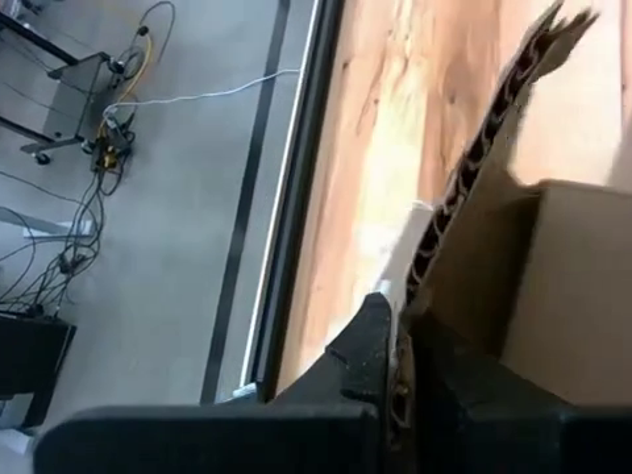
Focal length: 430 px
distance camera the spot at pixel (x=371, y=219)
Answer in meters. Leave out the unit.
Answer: 0.339
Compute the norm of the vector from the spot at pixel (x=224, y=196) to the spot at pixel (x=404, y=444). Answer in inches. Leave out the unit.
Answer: 69.5
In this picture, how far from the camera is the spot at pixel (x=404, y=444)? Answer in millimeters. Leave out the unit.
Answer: 78
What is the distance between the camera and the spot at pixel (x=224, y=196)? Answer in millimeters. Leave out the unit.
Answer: 1788
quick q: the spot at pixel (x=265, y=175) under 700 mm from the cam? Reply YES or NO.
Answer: NO
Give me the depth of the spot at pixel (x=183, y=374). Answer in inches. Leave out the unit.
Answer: 64.5
